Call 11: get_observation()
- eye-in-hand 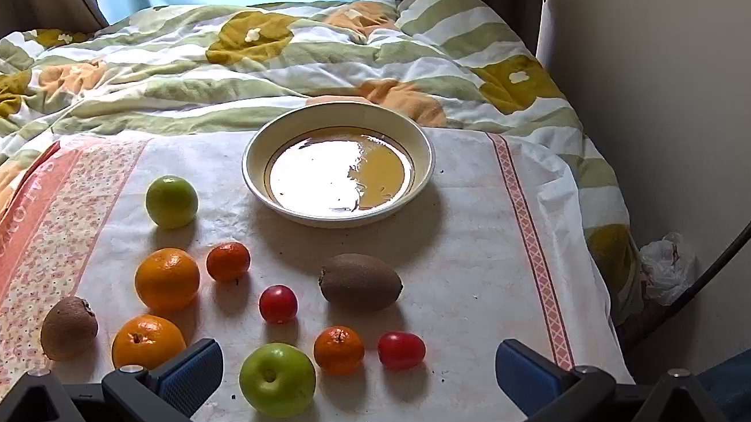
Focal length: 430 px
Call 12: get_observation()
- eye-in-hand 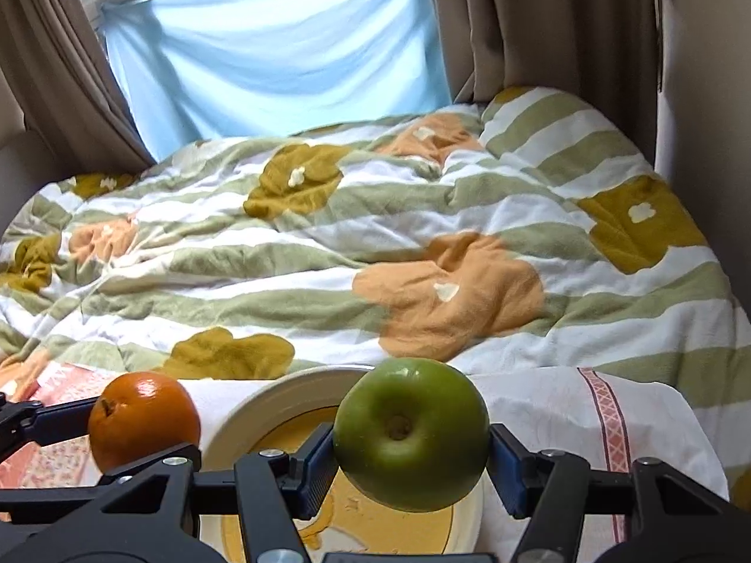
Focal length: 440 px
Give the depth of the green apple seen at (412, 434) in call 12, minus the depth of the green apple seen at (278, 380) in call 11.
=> -6.0 inches
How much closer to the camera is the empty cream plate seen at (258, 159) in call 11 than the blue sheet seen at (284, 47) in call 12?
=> 28.1 inches
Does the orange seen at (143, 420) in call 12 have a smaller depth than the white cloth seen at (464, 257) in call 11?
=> yes
